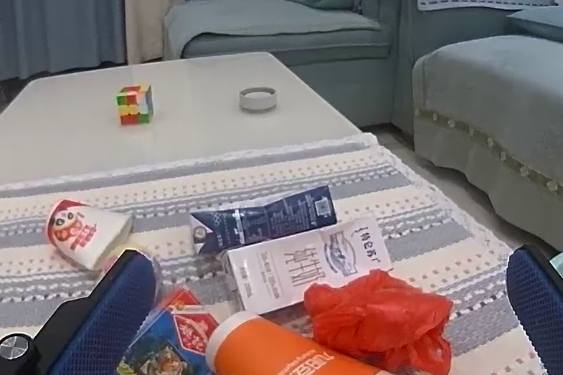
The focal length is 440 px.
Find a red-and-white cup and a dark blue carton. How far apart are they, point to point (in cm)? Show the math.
Red-and-white cup: pixel (85, 234), depth ≈ 36.8 cm
Dark blue carton: pixel (261, 219), depth ≈ 37.9 cm
Offset across the image ≈ 17.5 cm
Depth offset = 37.9 - 36.8 = 1.1 cm
Total distance = √(offset across the image² + depth offset²) = √(17.5² + 1.1²) = 17.5 cm
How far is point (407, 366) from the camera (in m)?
0.256
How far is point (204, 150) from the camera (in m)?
0.634
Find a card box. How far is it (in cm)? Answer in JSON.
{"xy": [168, 363], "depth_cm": 24.6}
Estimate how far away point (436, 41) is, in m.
1.366
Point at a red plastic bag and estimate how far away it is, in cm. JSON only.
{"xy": [379, 320], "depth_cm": 24.9}
